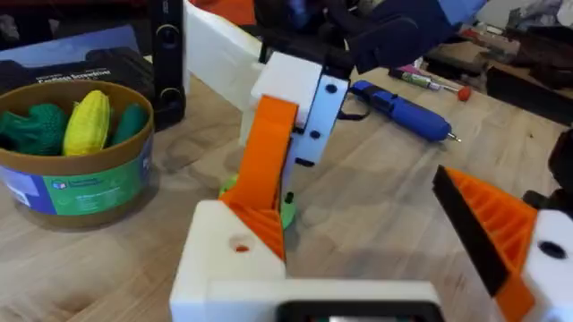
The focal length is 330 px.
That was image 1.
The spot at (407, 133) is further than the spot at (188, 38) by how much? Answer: 31.9 cm
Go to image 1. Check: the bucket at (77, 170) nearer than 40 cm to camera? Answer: yes
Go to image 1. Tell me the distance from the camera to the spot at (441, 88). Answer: 79.8 cm
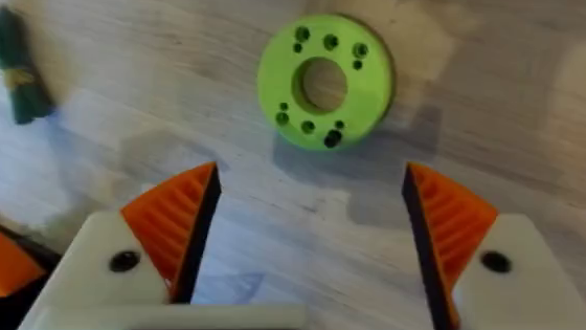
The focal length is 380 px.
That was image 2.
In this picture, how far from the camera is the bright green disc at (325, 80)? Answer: 26.2 cm
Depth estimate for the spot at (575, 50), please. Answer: 20.7 cm
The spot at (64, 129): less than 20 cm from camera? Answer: no
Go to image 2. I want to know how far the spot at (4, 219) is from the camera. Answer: 43.5 cm
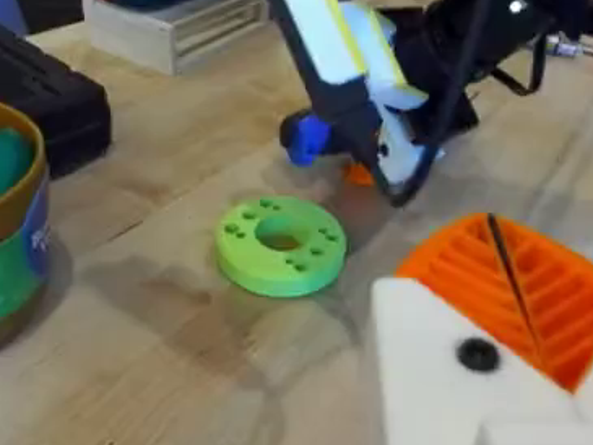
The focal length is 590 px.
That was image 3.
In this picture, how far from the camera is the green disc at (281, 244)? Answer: 42.2 cm
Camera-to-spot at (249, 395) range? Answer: 33.0 cm
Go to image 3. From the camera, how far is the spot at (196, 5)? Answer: 63.7 cm
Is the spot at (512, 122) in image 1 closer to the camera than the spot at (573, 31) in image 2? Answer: no
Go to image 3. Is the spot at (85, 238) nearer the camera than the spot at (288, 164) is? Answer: yes
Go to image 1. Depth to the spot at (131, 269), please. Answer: 29.7 cm
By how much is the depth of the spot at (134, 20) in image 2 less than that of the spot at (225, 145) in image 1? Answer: 16.9 cm
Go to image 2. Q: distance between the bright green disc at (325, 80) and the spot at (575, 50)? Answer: 14.5 cm
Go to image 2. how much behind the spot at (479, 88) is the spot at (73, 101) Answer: 11.7 cm
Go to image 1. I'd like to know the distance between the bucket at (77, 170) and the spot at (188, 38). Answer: 14.3 cm
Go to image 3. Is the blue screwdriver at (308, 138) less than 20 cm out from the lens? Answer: no
